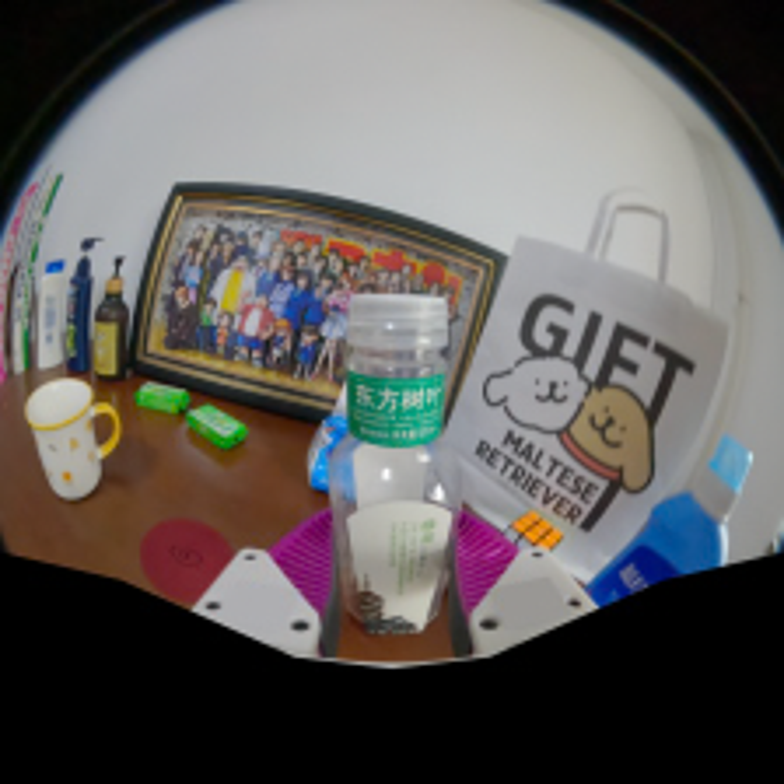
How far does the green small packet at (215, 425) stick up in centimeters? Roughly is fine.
2
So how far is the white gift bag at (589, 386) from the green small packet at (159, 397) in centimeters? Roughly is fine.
54
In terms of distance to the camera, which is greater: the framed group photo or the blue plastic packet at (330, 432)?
framed group photo
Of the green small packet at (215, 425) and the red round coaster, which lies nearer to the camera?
red round coaster
